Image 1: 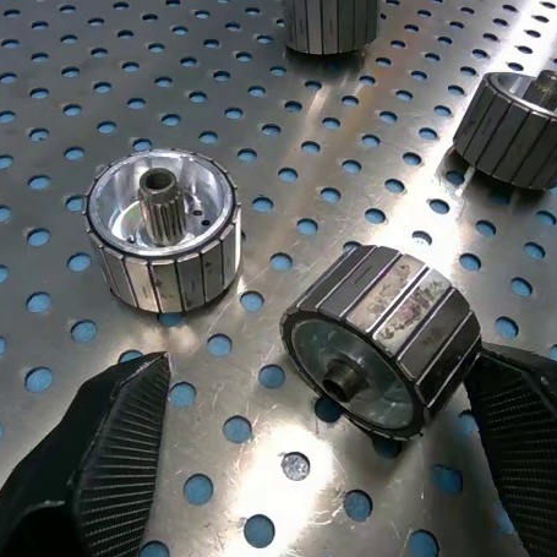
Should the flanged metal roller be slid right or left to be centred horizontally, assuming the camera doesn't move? right
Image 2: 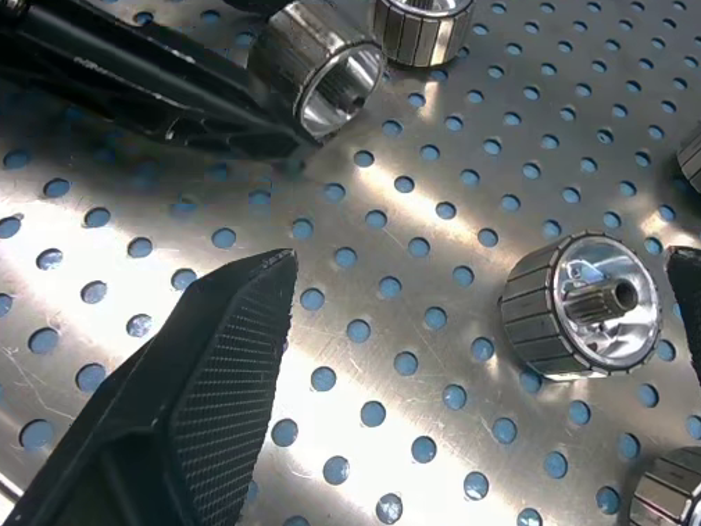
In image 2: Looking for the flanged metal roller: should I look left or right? right
